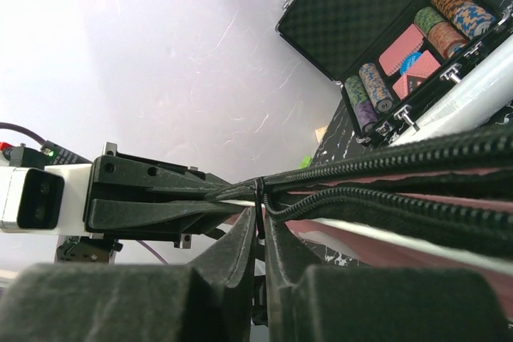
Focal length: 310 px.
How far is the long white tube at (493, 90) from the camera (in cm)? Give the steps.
Physical span ≈ 6.5 cm
Edge pixels: (473, 69), (505, 104)
Apparent span = sqrt((505 - 473)^2 + (104 - 69)^2) = 47 px
Depth = focal length * physical span / apparent span = 310 * 6.5 / 47 = 42.9 cm
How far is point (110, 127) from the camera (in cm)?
68.2
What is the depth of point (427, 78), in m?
0.521
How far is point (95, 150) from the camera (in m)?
0.685
